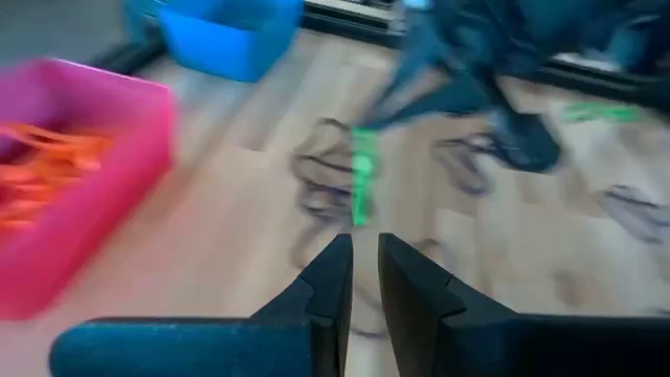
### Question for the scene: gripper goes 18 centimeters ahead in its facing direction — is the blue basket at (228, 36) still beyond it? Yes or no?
yes

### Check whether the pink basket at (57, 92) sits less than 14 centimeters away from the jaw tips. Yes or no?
no

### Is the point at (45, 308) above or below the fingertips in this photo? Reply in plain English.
The point at (45, 308) appears below the fingertips in the photo.

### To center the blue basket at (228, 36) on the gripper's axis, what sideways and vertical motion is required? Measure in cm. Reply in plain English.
The horizontal and vertical correction to target the blue basket at (228, 36) is 13.2 centimeters to the left and 9.0 centimeters up.

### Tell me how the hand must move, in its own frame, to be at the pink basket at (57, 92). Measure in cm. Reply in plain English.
Measured from the fingertips in the end effector's frame, the pink basket at (57, 92) lies 25.5 centimeters to the left, 3.6 centimeters up and 20.6 centimeters forward.

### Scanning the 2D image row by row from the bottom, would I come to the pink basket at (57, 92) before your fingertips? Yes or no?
No.

